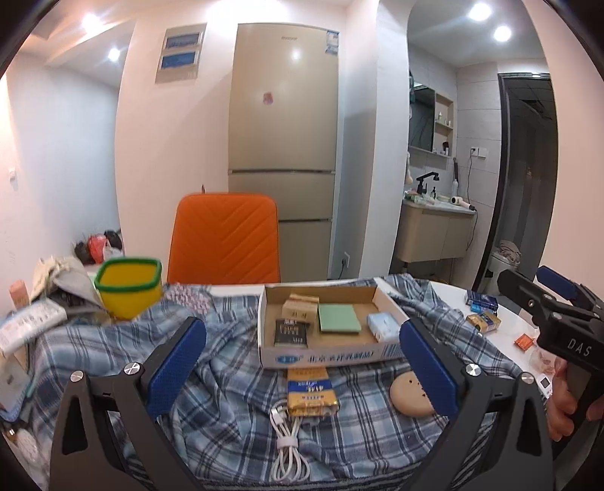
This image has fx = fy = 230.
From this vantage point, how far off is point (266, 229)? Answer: approximately 26.6 inches
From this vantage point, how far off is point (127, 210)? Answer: approximately 52.8 inches
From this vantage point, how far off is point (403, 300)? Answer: approximately 17.1 inches
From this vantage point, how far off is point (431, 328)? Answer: approximately 14.6 inches
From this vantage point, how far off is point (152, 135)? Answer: approximately 47.4 inches
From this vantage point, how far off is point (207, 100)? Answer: approximately 47.7 inches
